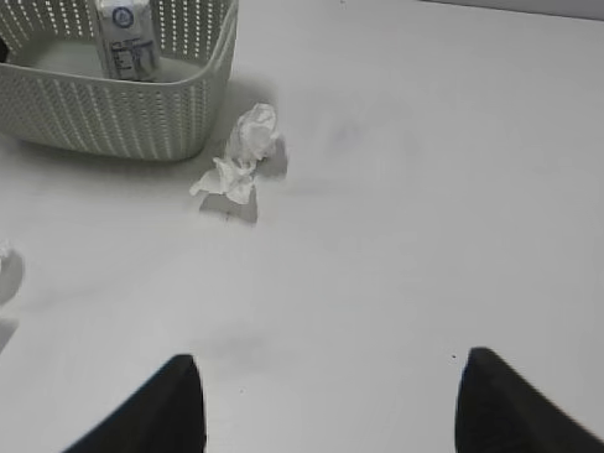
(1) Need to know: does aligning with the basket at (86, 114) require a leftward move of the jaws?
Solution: yes
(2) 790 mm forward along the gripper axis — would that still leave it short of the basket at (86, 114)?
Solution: no
